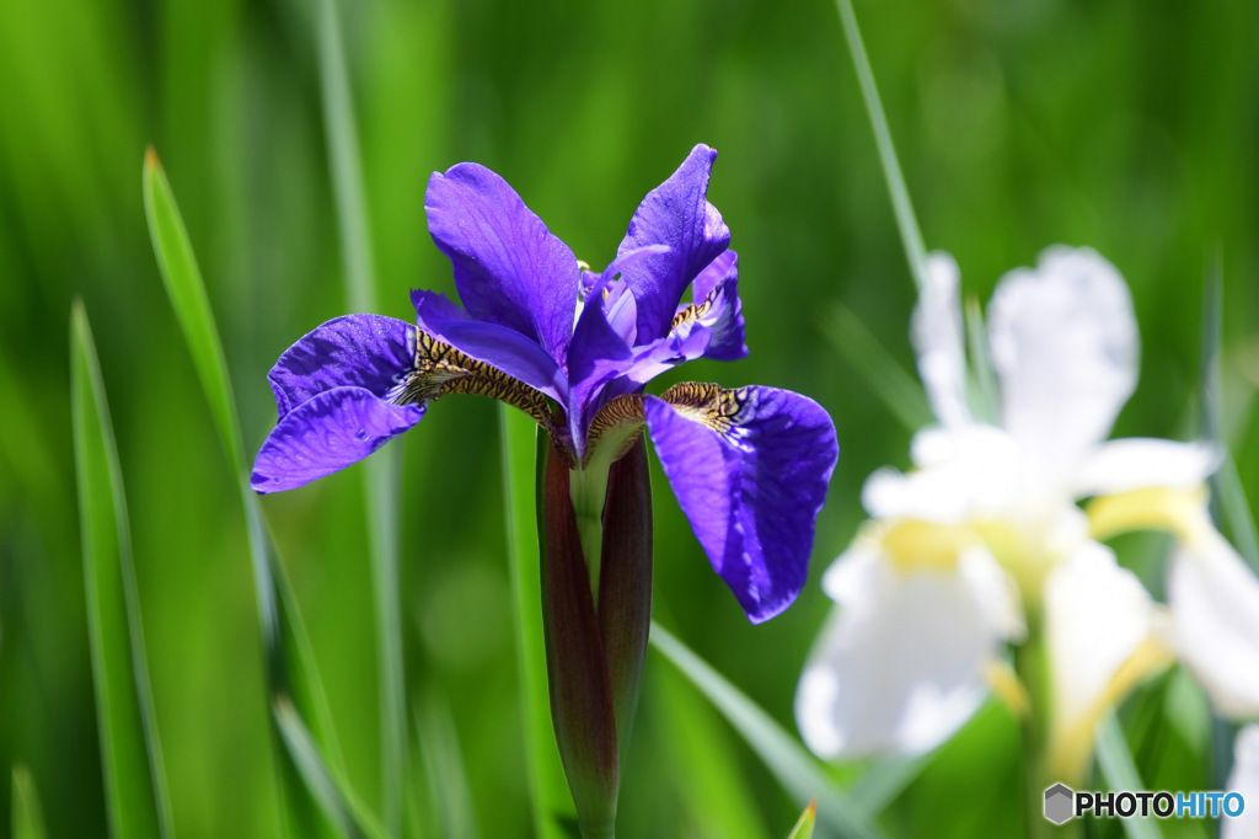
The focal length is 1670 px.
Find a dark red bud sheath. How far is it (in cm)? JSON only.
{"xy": [576, 653], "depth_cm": 20.6}
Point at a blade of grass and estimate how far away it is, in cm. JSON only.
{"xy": [264, 562], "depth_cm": 22.5}
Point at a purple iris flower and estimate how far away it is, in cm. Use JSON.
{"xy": [580, 372], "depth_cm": 20.1}
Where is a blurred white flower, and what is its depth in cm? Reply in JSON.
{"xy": [1018, 534], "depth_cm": 25.2}
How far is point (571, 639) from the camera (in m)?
0.206
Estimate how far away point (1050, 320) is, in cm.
26.2
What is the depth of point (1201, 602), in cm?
24.0
